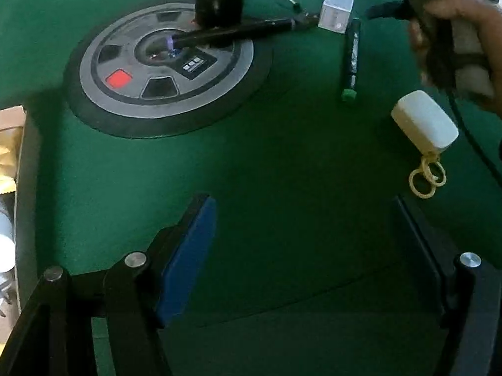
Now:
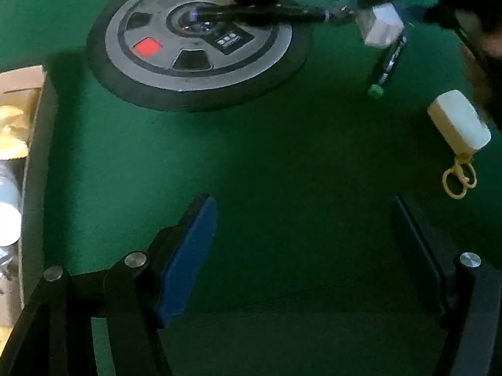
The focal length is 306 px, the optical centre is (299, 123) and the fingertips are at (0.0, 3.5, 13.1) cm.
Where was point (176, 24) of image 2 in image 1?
[144, 54]
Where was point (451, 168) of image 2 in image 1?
[418, 168]
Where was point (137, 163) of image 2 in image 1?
[117, 190]
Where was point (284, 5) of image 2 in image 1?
[246, 23]
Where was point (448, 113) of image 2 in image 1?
[412, 114]
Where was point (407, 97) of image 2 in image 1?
[370, 103]
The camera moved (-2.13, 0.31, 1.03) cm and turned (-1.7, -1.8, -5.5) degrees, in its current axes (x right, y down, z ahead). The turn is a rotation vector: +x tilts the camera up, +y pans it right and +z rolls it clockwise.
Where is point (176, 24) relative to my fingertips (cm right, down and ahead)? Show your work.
Same point in image 1: (144, 54)
Lens distortion: too large to triangulate
Estimated depth ≈ 27.0 cm
Right of the camera ≈ -12.1 cm
Down from the camera ≈ -9.6 cm
Offset = (right, down, depth) - fingertips = (-12.1, -9.6, 27.0) - (0.0, 3.5, 13.1) = (-12.1, -13.1, 13.9) cm
Would the fingertips close on that exact spot? no
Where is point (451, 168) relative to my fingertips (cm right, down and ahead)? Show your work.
Same point in image 1: (418, 168)
Lens distortion: too large to triangulate
Estimated depth ≈ 23.0 cm
Right of the camera ≈ 12.6 cm
Down from the camera ≈ 3.7 cm
Offset = (right, down, depth) - fingertips = (12.6, 3.7, 23.0) - (0.0, 3.5, 13.1) = (12.6, 0.2, 9.9) cm
Would the fingertips close on that exact spot? no
